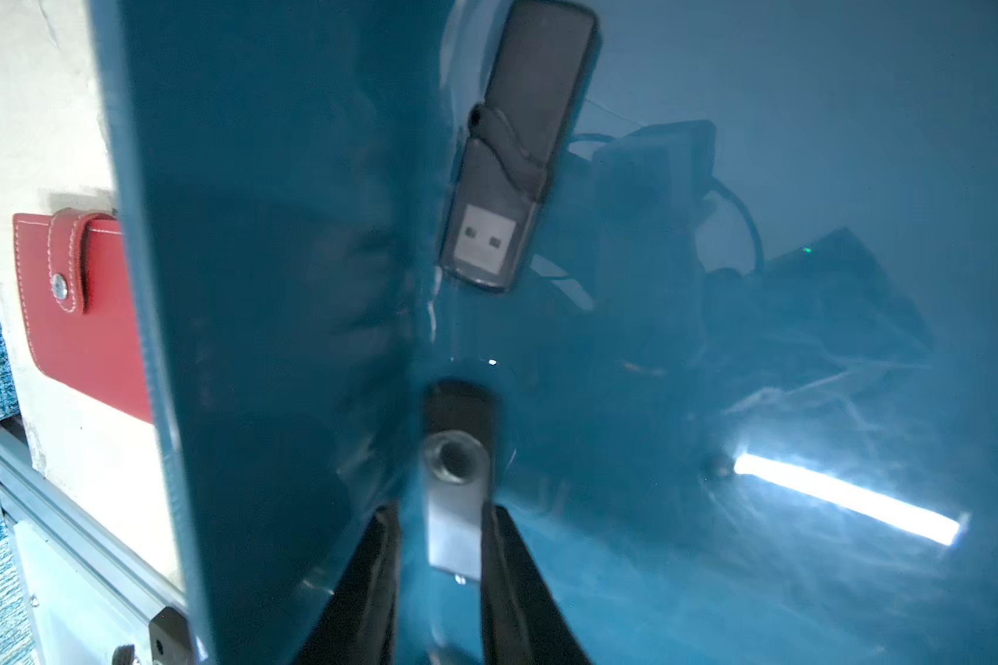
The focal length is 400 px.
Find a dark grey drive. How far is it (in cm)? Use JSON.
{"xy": [512, 142], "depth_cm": 7.6}
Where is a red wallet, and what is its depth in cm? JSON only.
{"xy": [79, 313], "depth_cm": 15.0}
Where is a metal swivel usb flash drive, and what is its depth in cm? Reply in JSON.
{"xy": [456, 478], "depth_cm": 9.6}
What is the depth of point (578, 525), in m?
0.098
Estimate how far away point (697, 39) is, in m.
0.067
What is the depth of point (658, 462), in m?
0.086
